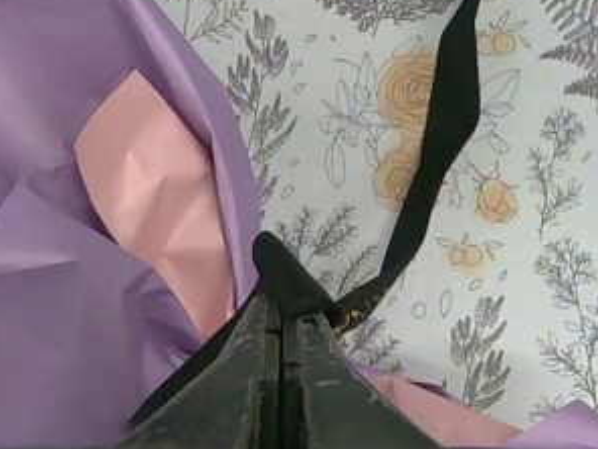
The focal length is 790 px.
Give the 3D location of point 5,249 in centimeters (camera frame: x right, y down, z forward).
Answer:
(-8.2, 0.7, 21.9)

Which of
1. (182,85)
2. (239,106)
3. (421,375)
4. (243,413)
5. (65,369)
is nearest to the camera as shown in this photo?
(243,413)

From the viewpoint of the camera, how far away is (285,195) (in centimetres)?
34.2

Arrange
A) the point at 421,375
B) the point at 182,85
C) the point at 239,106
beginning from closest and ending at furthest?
the point at 182,85 → the point at 421,375 → the point at 239,106

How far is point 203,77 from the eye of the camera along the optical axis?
0.286 m

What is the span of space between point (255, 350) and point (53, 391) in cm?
14.5

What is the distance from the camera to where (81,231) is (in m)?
0.230

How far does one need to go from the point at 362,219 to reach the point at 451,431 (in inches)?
4.30

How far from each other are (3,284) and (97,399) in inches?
1.94

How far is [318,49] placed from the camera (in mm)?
356

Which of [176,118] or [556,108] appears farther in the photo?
[556,108]

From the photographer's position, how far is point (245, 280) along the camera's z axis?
0.287m

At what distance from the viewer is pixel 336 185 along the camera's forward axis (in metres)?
0.342

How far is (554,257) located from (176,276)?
0.526ft

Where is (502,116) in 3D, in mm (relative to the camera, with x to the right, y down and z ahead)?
(89, -47, 346)

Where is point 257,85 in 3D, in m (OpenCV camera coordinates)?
(-0.019, -0.062, 0.354)

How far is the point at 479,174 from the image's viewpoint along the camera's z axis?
0.341 metres

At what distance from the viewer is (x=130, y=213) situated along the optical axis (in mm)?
260

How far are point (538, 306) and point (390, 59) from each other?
0.125 meters

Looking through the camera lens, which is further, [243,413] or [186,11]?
[186,11]

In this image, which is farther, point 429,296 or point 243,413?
point 429,296

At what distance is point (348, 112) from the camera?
0.349 metres

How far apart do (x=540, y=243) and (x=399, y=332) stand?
0.071m
